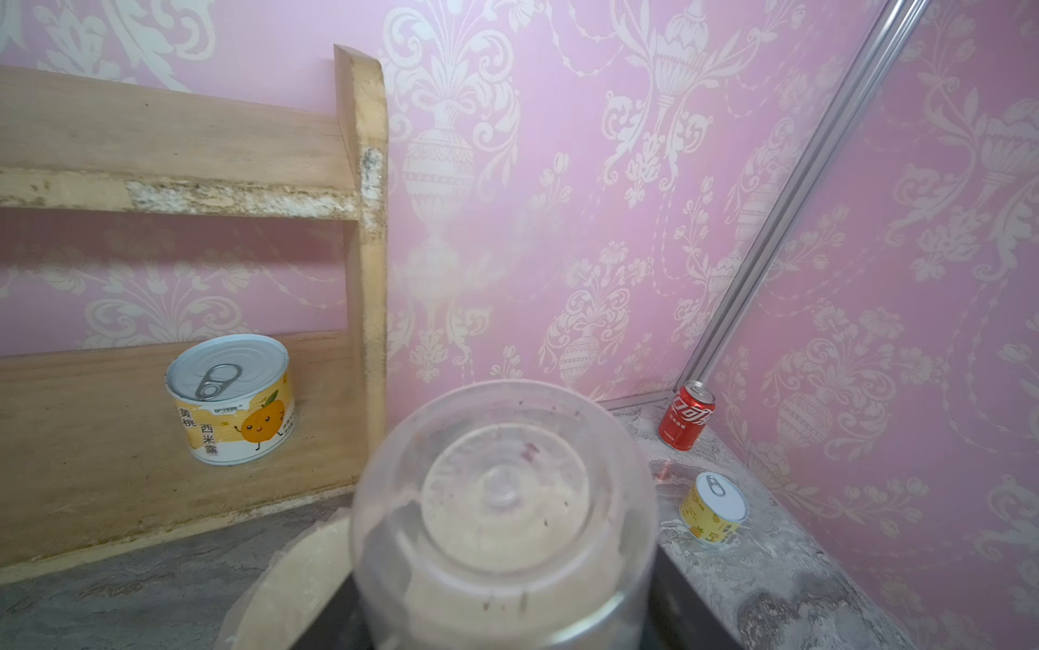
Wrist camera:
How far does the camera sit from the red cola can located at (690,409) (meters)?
roughly 0.631 meters
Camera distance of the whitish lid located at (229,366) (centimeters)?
roughly 27.6 centimeters
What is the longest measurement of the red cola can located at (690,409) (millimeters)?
roughly 122 millimeters
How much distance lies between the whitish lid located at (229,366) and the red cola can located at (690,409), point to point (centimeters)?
roughly 64.0 centimeters
